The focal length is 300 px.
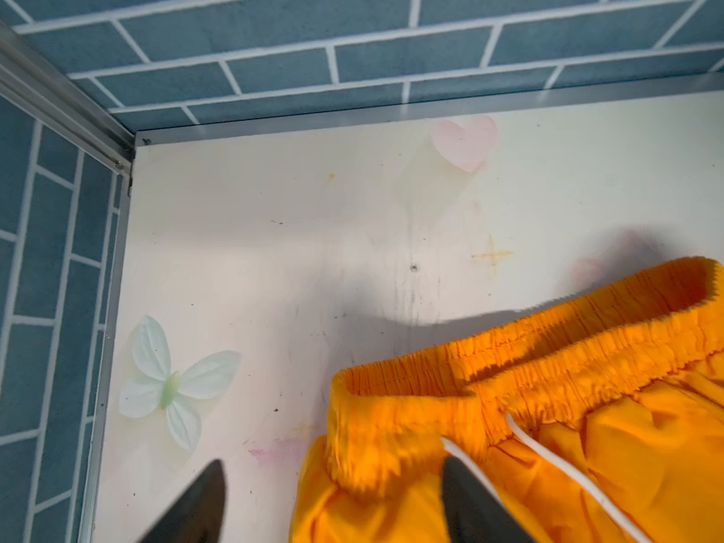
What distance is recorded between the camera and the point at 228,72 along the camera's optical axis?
25.9 centimetres

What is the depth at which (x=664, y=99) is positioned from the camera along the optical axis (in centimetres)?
28.8

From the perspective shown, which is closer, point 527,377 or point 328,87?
point 527,377

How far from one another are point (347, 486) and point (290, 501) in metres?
0.084

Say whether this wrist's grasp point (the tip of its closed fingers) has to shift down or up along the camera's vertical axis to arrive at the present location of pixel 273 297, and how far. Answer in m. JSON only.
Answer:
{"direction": "up", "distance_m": 0.035}

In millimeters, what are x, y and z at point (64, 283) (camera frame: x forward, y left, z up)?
(272, 292, -10)

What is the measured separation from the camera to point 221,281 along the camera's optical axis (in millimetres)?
267

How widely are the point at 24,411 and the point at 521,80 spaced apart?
19.98 inches

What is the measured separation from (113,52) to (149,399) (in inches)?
10.57

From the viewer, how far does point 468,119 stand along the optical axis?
0.292 metres

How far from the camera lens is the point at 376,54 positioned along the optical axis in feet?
0.842

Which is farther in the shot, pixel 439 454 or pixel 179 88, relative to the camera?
pixel 179 88

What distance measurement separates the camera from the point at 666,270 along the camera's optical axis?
0.796ft

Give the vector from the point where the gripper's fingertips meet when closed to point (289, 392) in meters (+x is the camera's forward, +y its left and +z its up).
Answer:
(0.152, 0.051, -0.037)

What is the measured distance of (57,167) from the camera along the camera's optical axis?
0.265m

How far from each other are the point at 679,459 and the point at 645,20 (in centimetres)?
28.5

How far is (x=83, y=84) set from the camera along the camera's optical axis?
10.24 inches

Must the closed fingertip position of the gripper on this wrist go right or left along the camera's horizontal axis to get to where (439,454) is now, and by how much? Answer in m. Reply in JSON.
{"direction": "right", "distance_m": 0.059}

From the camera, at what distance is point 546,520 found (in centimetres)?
19.9

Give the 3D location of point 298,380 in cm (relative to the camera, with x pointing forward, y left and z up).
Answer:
(24.3, 5.3, -8.5)

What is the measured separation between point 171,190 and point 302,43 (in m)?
0.177

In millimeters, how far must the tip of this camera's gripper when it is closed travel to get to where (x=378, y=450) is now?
104

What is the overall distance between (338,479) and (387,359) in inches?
3.63

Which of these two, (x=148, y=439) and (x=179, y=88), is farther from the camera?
(x=179, y=88)

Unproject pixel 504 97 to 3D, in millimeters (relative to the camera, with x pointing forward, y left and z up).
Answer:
(295, -123, 142)
